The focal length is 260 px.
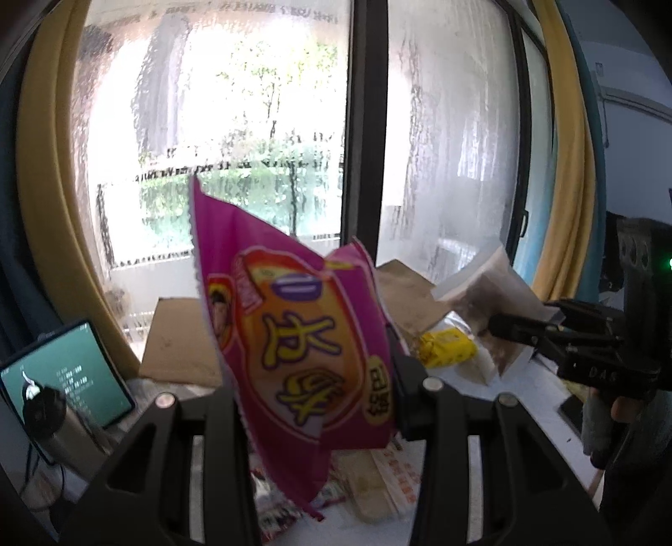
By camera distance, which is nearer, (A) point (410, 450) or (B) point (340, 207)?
(A) point (410, 450)

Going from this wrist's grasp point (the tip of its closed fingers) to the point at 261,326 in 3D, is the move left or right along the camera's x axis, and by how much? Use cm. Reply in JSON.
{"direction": "left", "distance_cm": 2.0}

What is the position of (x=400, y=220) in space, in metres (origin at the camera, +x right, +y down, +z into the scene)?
(0.167, -0.127, 0.625)

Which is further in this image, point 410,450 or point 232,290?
point 410,450

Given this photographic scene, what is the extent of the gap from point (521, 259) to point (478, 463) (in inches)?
45.84

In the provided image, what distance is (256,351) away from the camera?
66 mm

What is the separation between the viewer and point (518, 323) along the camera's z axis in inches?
5.47

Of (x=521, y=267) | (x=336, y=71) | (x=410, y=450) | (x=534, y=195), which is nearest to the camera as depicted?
(x=410, y=450)

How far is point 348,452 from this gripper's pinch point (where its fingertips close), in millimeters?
252

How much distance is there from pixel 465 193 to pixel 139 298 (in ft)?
3.08

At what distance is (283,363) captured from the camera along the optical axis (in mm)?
67

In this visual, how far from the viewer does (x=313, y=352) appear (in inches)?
2.71

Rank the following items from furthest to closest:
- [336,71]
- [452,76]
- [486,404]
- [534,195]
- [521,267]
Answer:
1. [521,267]
2. [534,195]
3. [452,76]
4. [336,71]
5. [486,404]

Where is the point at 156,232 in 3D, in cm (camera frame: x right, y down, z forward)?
(-36.3, -8.1, 43.5)

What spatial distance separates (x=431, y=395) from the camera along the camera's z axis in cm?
7.0

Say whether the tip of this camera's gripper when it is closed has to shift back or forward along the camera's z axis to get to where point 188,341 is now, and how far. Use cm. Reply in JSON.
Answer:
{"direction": "forward", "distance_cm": 17.9}

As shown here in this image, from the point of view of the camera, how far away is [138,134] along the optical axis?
33.6 centimetres

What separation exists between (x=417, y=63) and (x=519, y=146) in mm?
654

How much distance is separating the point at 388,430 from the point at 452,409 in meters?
0.02

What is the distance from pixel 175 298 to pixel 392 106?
0.60 m

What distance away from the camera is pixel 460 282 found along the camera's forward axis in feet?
0.64

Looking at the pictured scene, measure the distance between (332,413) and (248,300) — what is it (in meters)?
0.04

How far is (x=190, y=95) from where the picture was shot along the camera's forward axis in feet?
1.15

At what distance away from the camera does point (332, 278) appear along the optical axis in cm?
7.6

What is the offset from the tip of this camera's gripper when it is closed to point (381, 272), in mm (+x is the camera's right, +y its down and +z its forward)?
(100, -32, 406)

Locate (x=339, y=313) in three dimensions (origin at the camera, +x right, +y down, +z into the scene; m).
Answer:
(0.002, 0.012, 0.073)

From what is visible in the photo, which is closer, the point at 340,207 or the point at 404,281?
the point at 404,281
